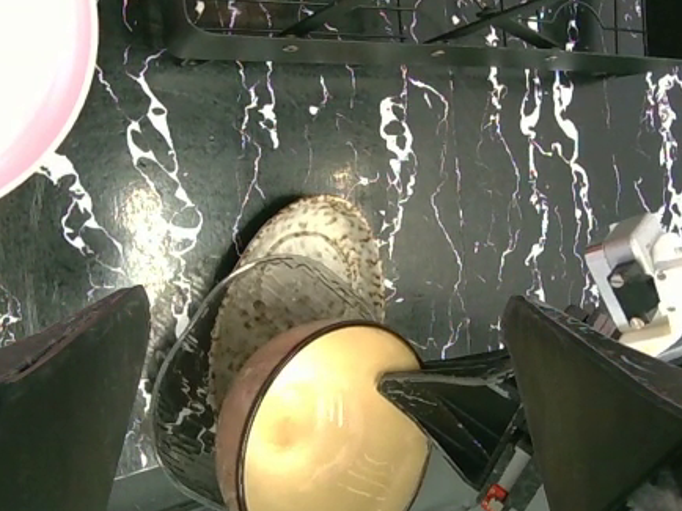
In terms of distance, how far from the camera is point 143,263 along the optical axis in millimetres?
339

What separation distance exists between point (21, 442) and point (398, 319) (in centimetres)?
35.1

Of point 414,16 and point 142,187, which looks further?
point 414,16

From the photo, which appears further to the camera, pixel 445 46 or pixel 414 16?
pixel 414 16

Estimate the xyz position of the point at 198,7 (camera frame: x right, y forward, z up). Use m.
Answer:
(-0.081, 0.343, 0.142)

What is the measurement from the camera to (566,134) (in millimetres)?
498

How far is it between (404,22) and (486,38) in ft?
0.243

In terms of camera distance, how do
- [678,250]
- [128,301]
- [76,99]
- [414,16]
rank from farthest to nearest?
[414,16] → [76,99] → [678,250] → [128,301]

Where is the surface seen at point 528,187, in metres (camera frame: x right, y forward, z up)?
(0.148, 0.481, 0.053)

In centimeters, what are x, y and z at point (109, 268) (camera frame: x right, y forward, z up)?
(-12.5, 33.0, -0.7)

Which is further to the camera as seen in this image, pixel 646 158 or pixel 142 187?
pixel 646 158

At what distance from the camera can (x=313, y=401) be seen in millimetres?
350

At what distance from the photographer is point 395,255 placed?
0.422 m

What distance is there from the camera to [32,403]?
0.090 m

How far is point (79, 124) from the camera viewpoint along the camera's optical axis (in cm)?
31.7

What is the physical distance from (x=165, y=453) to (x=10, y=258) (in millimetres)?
137

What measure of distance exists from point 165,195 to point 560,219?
1.048 ft

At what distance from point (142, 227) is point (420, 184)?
19.2cm

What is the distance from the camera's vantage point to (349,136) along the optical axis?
1.305 feet

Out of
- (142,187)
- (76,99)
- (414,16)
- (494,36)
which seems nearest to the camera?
(76,99)

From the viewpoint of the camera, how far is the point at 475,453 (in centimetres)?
32.7

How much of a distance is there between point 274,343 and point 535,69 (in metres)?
0.303

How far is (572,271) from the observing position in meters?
0.512
